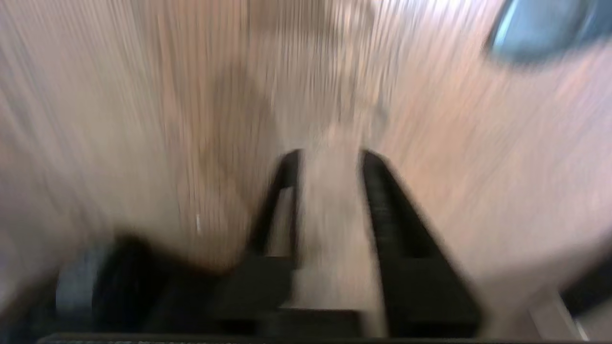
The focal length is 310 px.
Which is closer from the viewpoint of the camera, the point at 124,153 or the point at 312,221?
the point at 124,153

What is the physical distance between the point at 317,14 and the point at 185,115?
0.608 ft

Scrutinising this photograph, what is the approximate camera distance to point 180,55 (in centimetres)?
31.1

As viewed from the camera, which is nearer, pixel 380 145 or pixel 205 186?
pixel 380 145

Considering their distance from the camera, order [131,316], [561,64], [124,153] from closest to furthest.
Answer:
[561,64], [124,153], [131,316]

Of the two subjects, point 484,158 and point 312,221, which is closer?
point 484,158

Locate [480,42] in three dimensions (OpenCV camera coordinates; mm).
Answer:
(163, -122, 287)

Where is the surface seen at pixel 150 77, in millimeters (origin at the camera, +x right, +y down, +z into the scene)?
(-168, -101, 329)

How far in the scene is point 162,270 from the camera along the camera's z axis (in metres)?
0.536

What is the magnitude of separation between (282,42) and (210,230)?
316 millimetres

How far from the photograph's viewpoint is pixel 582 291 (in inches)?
18.46

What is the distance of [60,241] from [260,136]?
1.459 feet

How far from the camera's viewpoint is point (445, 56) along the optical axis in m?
0.297

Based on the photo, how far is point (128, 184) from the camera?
434mm

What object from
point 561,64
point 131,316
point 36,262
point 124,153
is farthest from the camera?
point 36,262

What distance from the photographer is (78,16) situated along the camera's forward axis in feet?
0.959

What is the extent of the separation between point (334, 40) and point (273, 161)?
164 mm

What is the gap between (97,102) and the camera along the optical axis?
35.3 cm

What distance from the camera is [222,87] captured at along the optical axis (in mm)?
330

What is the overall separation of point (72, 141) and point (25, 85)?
76 mm

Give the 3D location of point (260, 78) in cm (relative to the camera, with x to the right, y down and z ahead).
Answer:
(-4.9, -9.8, 32.2)

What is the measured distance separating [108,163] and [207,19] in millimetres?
250

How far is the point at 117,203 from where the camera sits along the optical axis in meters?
0.462
